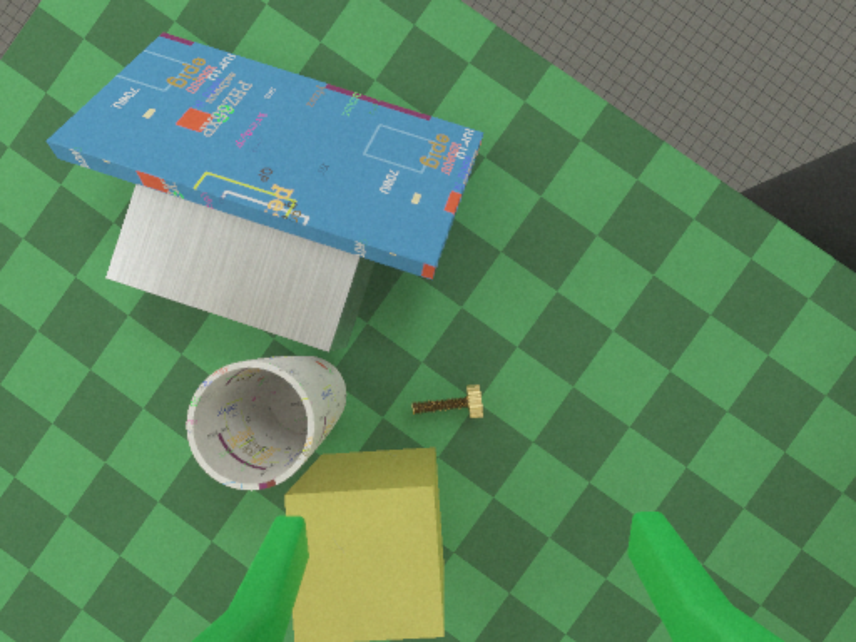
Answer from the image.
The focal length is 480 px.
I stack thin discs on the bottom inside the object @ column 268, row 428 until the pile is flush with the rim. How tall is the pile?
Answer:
about 6.2 cm
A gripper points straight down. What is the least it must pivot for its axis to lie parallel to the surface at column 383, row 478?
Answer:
about 0 degrees
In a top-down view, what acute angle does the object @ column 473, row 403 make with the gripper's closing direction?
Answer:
about 6 degrees
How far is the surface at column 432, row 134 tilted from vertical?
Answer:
about 60 degrees
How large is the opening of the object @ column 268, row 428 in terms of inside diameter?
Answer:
about 3.8 cm
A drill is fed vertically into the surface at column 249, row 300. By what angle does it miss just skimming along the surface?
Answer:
about 90 degrees
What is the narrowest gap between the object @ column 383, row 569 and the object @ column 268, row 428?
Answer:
about 0.7 cm
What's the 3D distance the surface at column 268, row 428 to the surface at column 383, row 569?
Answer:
about 7.7 cm
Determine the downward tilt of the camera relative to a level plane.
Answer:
about 88 degrees
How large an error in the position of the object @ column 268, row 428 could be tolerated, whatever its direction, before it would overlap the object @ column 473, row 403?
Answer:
about 3.0 cm
